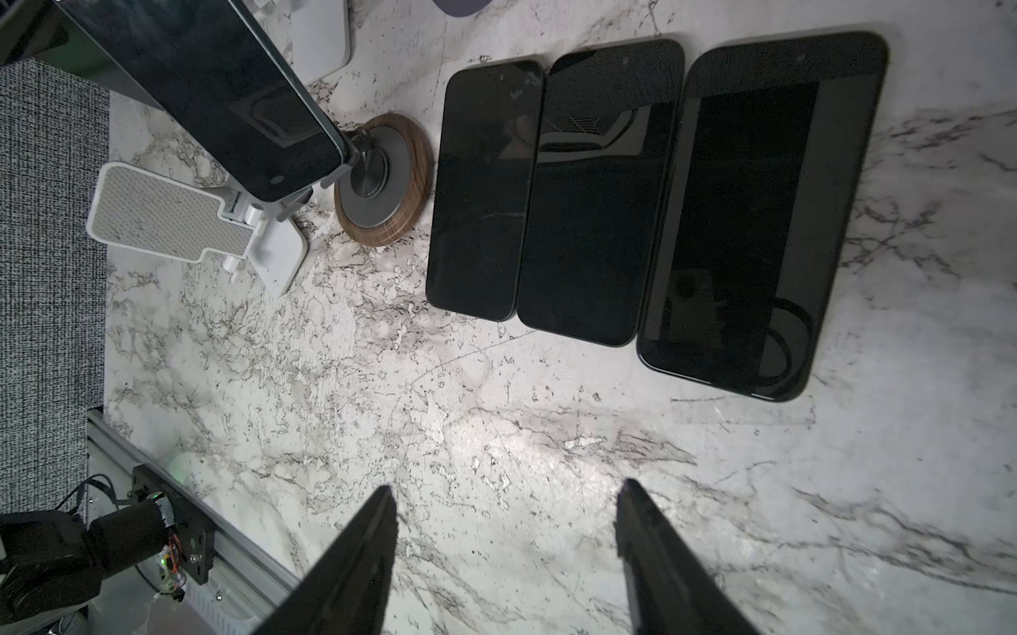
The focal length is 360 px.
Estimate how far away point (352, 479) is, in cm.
29.8
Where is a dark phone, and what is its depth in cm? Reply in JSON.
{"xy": [188, 49], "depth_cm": 16.2}
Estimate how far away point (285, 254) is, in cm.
32.2
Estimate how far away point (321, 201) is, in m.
0.310
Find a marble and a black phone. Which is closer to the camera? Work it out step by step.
Marble: pixel (838, 499), depth ≈ 15.5 cm
Black phone: pixel (616, 87), depth ≈ 18.7 cm
Comparison: 15.5 < 18.7
Closer to the camera: marble
